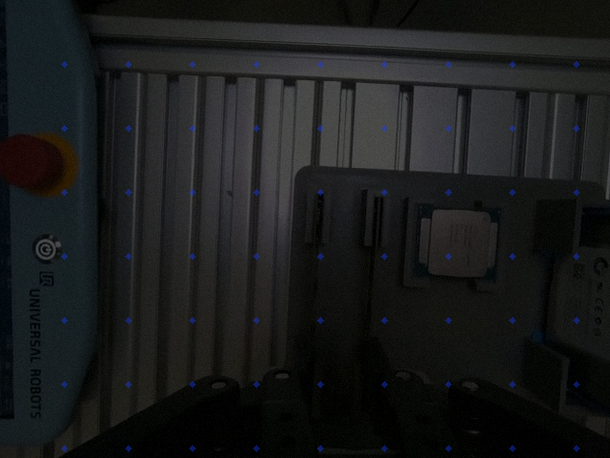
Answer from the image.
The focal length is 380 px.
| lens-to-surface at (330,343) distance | 25.2 centimetres |
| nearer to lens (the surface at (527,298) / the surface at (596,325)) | The surface at (596,325) |
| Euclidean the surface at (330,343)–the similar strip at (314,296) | 3.4 centimetres |
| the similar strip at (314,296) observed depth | 25.2 centimetres |
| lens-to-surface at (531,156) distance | 25.5 centimetres |
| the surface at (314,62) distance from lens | 25.6 centimetres |
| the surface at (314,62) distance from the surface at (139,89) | 12.2 centimetres |
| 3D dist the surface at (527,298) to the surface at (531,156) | 9.6 centimetres |
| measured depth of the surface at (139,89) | 25.9 centimetres |
